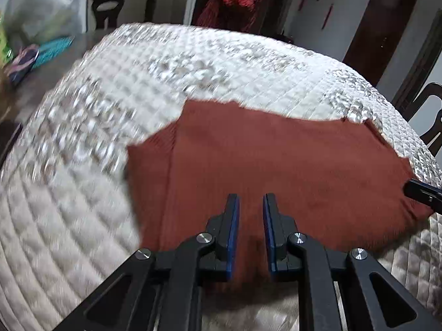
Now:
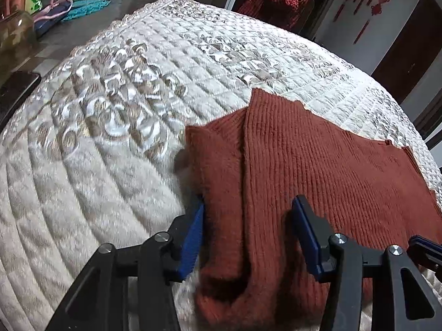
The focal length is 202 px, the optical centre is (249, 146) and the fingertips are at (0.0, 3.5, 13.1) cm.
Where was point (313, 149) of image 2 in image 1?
[244, 141]
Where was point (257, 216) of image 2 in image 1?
[181, 208]
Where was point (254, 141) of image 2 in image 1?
[182, 145]
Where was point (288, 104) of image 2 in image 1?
[219, 106]
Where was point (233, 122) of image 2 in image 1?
[169, 131]
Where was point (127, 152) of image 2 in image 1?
[90, 171]
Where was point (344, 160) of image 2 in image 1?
[283, 146]
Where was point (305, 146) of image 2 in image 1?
[235, 140]
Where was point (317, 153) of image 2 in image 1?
[249, 144]
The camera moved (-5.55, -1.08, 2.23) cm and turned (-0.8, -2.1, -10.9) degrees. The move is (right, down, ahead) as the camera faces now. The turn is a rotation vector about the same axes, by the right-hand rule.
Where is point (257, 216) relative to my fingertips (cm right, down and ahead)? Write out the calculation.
In image 1: (181, 208)
Lens distortion: too large to triangulate
Estimated depth ≈ 11.3 cm
Right of the camera ≈ 0.5 cm
Down from the camera ≈ 4.1 cm
From the fingertips = (right, down, depth) − fingertips = (0.5, 4.1, 11.3) − (0.0, 3.5, 13.1) = (0.5, 0.6, -1.8) cm
Is that point where the fingertips would close? yes
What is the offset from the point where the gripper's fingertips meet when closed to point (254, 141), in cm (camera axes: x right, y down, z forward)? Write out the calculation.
In image 1: (182, 145)
Lens distortion: small
Without the rotation = (182, 145) rotated by (0.8, 2.1, 10.9) degrees = (192, 130)
Parallax in x = 192 − 254 = -62 px
Pixels from centre = 192 − 249 = -57 px
Depth = (focal length × move right − pixels from centre × move ahead) / parallax = (202 × (-5.55) − (-57) × 2.23) / (-62) = (-1121.1 − (-127.11)) / (-62) = -993.99 / (-62) = 16.0 cm
Right of the camera = (x − centre x) × depth / focal length = (254 − 249) × 16.0 / 202 = 0.4 cm
Down from the camera = (y − centre y) × depth / focal length = (141 − 146) × 16.0 / 202 = -0.4 cm
From the fingertips = (right, down, depth) − fingertips = (0.4, -0.4, 16.0) − (0.0, 3.5, 13.1) = (0.4, -3.9, 2.9) cm
Is that point where the fingertips would close? no
